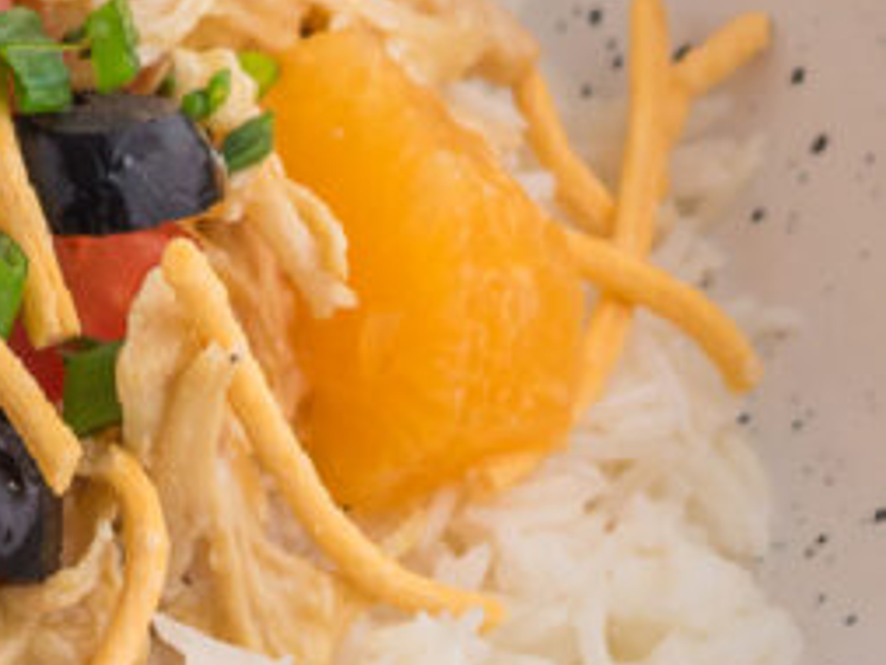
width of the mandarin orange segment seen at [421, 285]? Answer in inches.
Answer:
0.9in
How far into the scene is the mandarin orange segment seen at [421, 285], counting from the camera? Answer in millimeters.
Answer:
509mm
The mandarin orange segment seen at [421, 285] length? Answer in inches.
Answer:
1.4in
